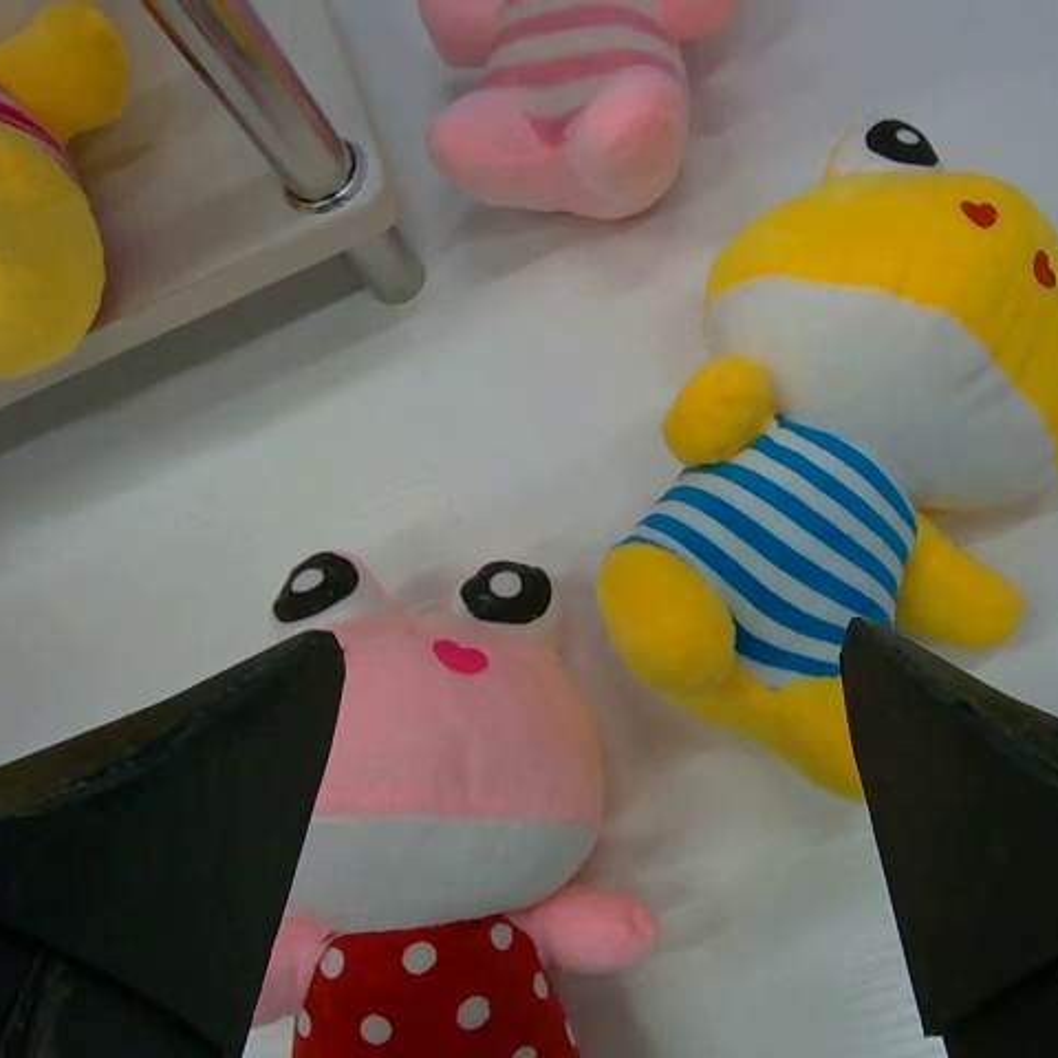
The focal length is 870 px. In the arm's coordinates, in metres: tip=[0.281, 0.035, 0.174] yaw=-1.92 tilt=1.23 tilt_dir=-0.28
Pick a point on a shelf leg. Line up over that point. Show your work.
Shelf leg: pixel (221, 38)
Spot straight below the gripper: (692, 745)
Error right in the picture ≈ -0.105 m
Error up in the picture ≈ 0.174 m
Picture right, in the arm's axes = (cos(yaw), sin(yaw)) = (cos(-1.92), sin(-1.92)) = (-0.342, -0.940)
Picture up, in the arm's axes = (-sin(yaw), cos(yaw)) = (0.940, -0.342)
Move = error right × picture right + error up × picture up = -0.105 × (-0.342, -0.940) + 0.174 × (0.940, -0.342) = (0.199, 0.039) m
New position = tip + move = (0.281, 0.035) + (0.199, 0.039) = (0.480, 0.074) m
Distance to move = √(0.199² + 0.039²) = 0.203 m
Lined up already (within 0.02 m)? 0.203 ≥ 0.02, so no
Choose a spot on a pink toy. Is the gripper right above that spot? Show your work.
Pink toy: pixel (435, 902)
Spot straight below the gripper: (692, 745)
Error right in the picture ≈ -0.058 m
Error up in the picture ≈ -0.045 m
Picture right, in the arm's axes = (cos(yaw), sin(yaw)) = (cos(-1.92), sin(-1.92)) = (-0.342, -0.940)
Picture up, in the arm's axes = (-sin(yaw), cos(yaw)) = (0.940, -0.342)
Move = error right × picture right + error up × picture up = -0.058 × (-0.342, -0.940) + (-0.045) × (0.940, -0.342) = (-0.022, 0.070) m
New position = tip + move = (0.281, 0.035) + (-0.022, 0.070) = (0.259, 0.105) m
Distance to move = √((-0.022)² + 0.070²) = 0.073 m
Lined up (within 0.02 m)? 0.073 ≥ 0.02, so no
